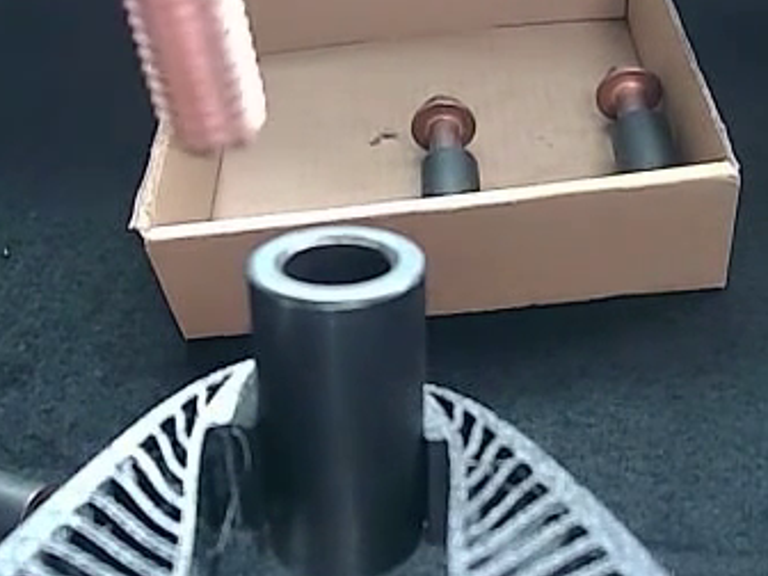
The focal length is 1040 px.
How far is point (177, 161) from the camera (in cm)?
32.9
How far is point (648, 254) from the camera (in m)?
0.281
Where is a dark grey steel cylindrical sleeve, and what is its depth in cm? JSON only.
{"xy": [328, 435], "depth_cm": 11.9}
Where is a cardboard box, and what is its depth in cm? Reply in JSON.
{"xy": [504, 14], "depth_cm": 40.0}
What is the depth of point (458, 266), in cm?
28.5
